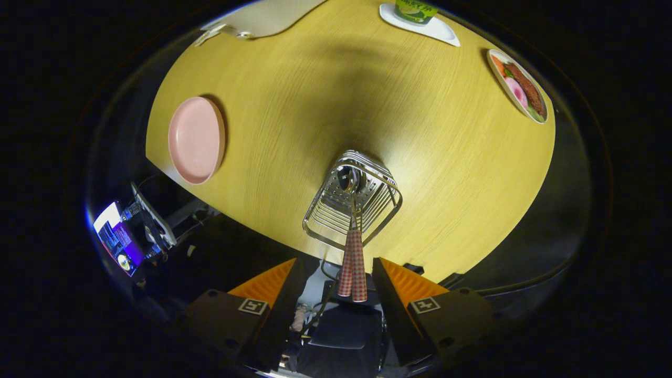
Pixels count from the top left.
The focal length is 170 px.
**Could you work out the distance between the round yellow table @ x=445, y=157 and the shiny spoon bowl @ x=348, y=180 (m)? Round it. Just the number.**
0.15

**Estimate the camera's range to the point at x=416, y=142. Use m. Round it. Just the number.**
0.20

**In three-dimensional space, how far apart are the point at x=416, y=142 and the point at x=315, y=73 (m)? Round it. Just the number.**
0.18

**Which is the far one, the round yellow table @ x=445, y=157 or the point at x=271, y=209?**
point at x=271, y=209

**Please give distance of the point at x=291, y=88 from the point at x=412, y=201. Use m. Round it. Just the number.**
0.27

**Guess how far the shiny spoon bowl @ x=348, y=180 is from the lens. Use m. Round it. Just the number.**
0.23

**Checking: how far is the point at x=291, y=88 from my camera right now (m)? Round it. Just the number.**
0.20

